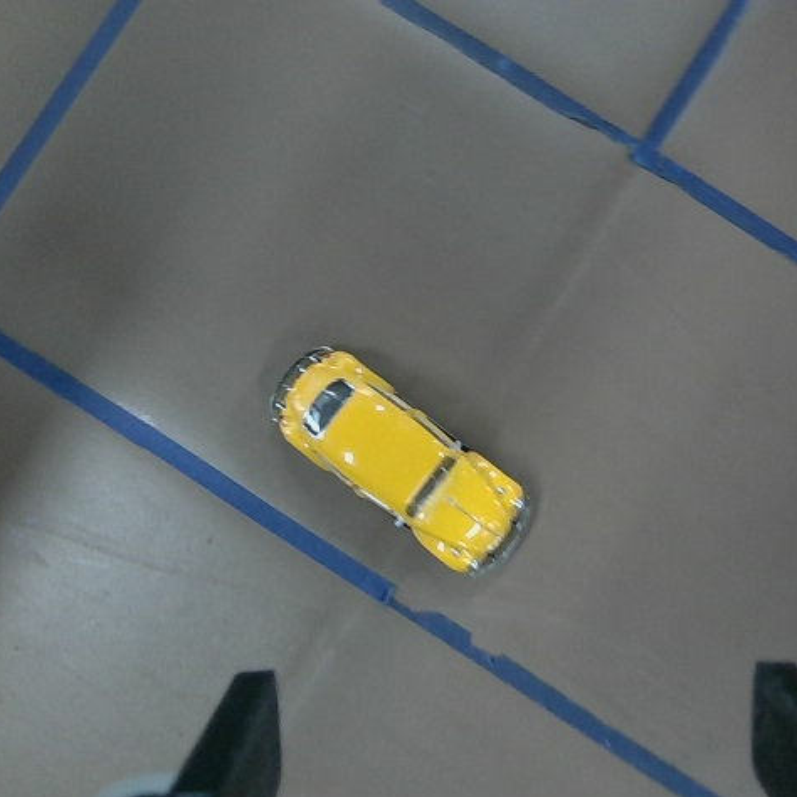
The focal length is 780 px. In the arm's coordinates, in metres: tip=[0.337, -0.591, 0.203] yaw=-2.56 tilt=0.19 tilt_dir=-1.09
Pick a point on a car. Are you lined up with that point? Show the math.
Car: at (338, 412)
Where the gripper would land: (472, 573)
Offset right in the picture: about -0.057 m
Offset up in the picture: about 0.072 m
Picture right, in the arm's axes = (cos(yaw), sin(yaw)) = (cos(-2.56), sin(-2.56)) = (-0.836, -0.549)
Picture up, in the arm's axes = (-sin(yaw), cos(yaw)) = (0.549, -0.836)
Move = offset right * picture right + offset up * picture up = -0.057 * (-0.836, -0.549) + 0.072 * (0.549, -0.836) = (0.087, -0.029) m
New position = tip + move = (0.337, -0.591) + (0.087, -0.029) = (0.424, -0.620) m
Length of the move = sqrt(0.087^2 + (-0.029)^2) = 0.092 m
Lined up (within 0.02 m)? 0.092 >= 0.02, so no
